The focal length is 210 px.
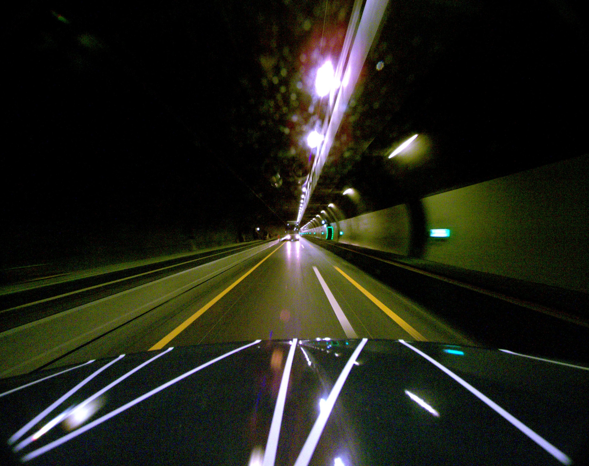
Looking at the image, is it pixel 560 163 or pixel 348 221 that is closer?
pixel 560 163

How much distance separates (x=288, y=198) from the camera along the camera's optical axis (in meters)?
39.2

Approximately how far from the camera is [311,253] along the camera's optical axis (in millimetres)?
16899

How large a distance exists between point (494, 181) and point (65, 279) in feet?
52.0

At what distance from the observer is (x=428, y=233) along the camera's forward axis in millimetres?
9969

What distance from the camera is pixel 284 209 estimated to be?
58.5 m

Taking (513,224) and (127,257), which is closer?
(513,224)

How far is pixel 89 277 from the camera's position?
8866 mm

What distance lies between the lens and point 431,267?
9.03 metres

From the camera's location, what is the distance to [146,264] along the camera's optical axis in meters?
12.4

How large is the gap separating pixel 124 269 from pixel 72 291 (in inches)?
167

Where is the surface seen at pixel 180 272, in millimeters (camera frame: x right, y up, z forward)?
(-5308, -1720, 9548)

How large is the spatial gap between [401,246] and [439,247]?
3397mm

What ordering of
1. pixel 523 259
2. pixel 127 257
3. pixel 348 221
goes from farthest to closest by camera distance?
pixel 348 221
pixel 127 257
pixel 523 259

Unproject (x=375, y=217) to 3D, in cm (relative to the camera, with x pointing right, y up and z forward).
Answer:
(623, 141, 1616)

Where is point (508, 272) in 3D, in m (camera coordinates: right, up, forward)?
(6.22, -1.08, 6.04)

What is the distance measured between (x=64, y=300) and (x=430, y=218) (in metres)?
13.6

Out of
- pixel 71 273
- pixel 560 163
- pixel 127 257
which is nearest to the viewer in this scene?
pixel 560 163

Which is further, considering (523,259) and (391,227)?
(391,227)

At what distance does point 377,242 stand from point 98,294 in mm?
15784

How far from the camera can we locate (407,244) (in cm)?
1176

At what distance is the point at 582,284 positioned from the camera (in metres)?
4.48

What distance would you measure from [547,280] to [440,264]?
12.5 ft
